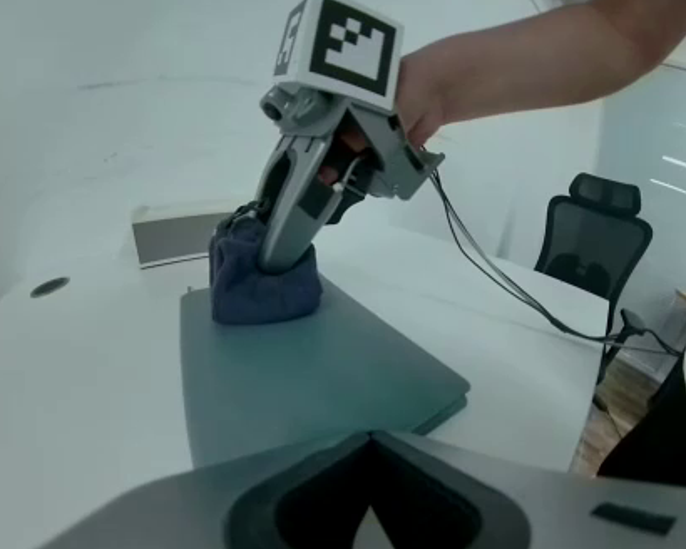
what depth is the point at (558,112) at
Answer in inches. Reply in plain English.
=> From where the picture was taken, the point at (558,112) is about 48.2 inches away.
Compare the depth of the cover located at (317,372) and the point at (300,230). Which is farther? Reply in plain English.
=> Between the cover located at (317,372) and the point at (300,230), the one lying at greater depth is the point at (300,230).
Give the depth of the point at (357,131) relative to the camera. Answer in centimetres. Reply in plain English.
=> The estimated depth of the point at (357,131) from the camera is 15.8 centimetres.
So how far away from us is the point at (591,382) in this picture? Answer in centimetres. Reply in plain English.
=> In camera coordinates, the point at (591,382) has a depth of 14.3 centimetres.
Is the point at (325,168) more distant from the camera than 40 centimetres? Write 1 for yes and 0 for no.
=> 0
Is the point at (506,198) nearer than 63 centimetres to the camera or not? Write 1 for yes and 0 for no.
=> 0
